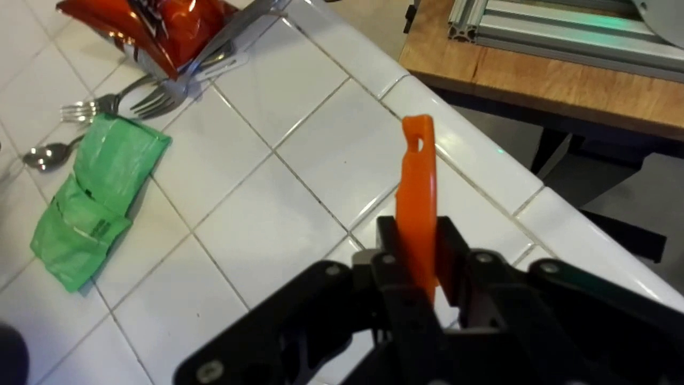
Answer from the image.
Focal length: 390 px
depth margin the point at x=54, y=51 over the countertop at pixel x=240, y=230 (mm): 117
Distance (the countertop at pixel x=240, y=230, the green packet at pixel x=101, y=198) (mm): 153
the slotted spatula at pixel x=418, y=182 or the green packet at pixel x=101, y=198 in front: slotted spatula
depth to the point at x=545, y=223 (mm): 309
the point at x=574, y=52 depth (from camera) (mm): 456
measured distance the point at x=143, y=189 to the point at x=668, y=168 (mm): 1252
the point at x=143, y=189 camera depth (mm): 412
